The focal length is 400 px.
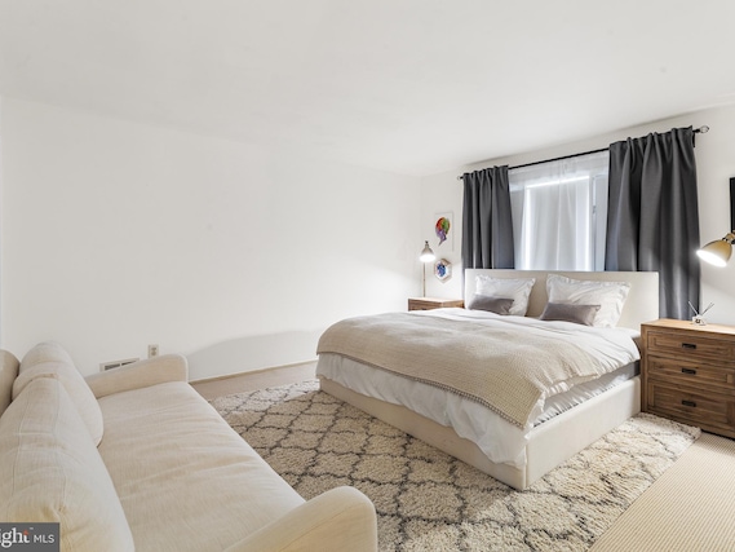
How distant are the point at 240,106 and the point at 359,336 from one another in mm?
2029

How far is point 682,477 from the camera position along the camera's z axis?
2.10m

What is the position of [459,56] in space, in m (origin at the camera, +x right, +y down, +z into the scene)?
(0.55, -1.31, 2.38)

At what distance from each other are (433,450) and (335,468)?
596 mm

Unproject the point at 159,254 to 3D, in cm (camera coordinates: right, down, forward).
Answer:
(-189, -20, 377)

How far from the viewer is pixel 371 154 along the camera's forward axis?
15.0 feet

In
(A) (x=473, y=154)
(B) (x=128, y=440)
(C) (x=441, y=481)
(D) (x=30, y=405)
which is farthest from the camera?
(A) (x=473, y=154)

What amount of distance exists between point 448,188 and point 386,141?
155 cm

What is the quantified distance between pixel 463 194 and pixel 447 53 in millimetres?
2885

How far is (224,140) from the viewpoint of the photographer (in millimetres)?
4073

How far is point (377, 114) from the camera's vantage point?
132 inches

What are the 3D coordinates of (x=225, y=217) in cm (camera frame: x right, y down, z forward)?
(-142, -58, 411)

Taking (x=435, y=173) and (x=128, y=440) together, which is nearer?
(x=128, y=440)

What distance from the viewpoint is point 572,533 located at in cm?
168

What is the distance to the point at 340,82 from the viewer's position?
2763mm

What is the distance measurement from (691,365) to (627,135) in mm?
2132

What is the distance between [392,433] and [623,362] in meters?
1.64

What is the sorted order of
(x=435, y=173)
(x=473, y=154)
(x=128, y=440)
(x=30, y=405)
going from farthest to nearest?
(x=435, y=173) → (x=473, y=154) → (x=128, y=440) → (x=30, y=405)

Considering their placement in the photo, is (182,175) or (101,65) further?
(182,175)

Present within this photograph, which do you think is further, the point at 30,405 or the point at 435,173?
the point at 435,173

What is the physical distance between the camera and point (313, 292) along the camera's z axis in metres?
4.74

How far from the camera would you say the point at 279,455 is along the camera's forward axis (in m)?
2.42

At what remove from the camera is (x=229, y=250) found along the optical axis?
4.15m
